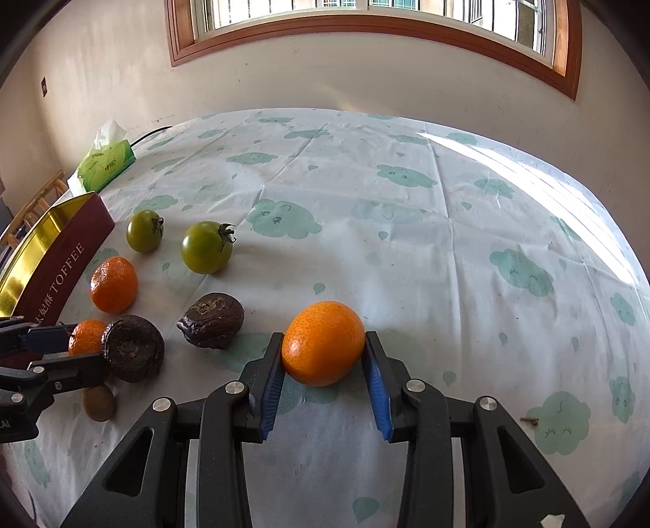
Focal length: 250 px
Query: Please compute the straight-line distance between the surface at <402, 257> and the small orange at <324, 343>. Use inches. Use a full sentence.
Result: A string stretched from the surface at <402, 257> to the small orange at <324, 343> would measure 3.9 inches.
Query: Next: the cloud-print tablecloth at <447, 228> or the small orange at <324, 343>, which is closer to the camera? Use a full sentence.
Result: Measured from the camera, the closer of the cloud-print tablecloth at <447, 228> and the small orange at <324, 343> is the small orange.
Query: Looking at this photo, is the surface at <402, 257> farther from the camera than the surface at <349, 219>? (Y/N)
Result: N
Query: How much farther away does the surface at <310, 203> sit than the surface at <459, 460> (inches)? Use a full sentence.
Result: The depth gap between the surface at <459, 460> and the farther surface at <310, 203> is 5.0 inches.
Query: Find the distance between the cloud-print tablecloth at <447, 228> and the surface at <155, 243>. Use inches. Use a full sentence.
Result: In the real scene, the cloud-print tablecloth at <447, 228> and the surface at <155, 243> are separated by 9.6 inches, point to point.
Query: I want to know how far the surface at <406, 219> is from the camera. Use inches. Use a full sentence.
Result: The scene depth at the surface at <406, 219> is 7.6 inches.
